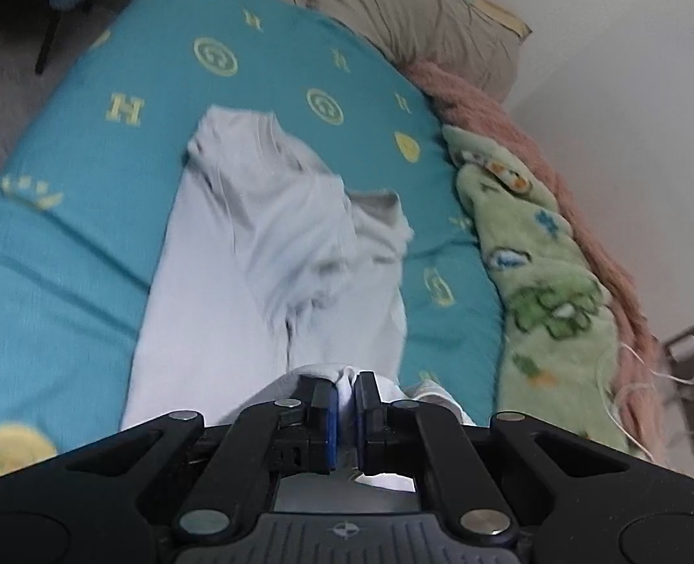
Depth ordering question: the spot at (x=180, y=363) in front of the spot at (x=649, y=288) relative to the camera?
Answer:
Yes
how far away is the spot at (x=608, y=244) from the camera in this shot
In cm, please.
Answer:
105
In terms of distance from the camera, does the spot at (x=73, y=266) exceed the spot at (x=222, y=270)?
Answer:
No
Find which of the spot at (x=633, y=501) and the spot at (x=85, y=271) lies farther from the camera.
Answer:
spot at (x=85, y=271)
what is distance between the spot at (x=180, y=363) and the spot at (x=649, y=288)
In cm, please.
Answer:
98
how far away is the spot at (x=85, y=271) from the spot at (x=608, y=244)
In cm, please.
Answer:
110
